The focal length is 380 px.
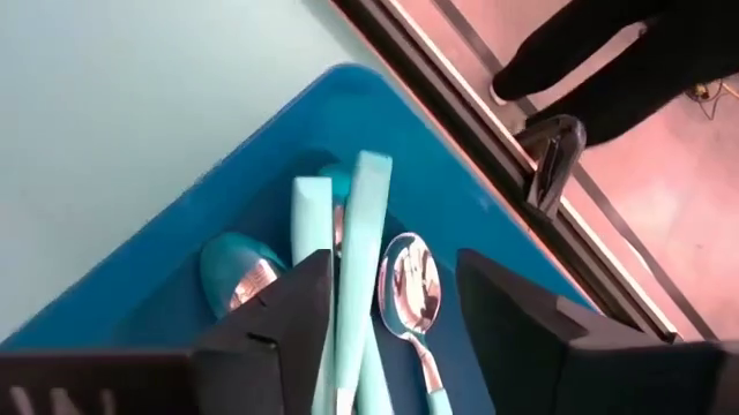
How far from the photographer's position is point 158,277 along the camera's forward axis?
0.170 metres

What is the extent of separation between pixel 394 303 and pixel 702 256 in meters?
2.199

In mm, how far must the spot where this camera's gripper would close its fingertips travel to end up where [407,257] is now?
90

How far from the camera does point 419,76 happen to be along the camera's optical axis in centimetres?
23.9

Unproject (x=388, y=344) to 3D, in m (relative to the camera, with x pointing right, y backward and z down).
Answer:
(0.011, -0.198, 0.072)

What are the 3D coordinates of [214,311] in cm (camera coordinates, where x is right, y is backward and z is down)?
(-7.1, -17.3, 4.8)

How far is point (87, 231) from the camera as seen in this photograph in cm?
16.5

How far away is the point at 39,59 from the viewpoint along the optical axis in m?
0.173

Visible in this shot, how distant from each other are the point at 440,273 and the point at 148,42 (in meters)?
0.202

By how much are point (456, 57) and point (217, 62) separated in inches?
53.34

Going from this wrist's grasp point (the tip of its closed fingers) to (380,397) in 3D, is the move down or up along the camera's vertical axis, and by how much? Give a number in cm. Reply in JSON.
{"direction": "down", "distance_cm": 6.8}

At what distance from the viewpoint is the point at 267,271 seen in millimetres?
173

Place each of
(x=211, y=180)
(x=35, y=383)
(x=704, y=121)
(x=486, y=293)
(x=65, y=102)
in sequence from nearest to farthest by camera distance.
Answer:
(x=35, y=383), (x=486, y=293), (x=211, y=180), (x=65, y=102), (x=704, y=121)

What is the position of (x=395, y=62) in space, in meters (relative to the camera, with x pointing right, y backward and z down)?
(0.017, -0.242, -0.093)

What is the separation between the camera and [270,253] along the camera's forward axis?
0.181m

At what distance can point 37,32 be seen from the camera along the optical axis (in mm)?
175

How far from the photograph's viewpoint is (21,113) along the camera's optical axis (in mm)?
166

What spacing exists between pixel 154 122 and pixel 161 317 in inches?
3.70

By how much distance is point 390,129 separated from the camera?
0.575ft

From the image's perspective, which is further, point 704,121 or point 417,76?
point 704,121

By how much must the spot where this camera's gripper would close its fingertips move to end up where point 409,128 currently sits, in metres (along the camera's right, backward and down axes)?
(0.008, -0.060, -0.054)

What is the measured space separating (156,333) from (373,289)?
99 mm

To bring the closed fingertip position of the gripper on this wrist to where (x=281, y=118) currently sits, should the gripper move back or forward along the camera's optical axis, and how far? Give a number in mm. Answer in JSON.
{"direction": "forward", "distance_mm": 30}

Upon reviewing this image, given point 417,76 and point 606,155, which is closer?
point 417,76

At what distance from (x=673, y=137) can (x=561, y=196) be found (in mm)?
2173

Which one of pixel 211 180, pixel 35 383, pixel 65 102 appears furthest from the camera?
pixel 65 102

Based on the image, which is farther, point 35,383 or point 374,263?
point 374,263
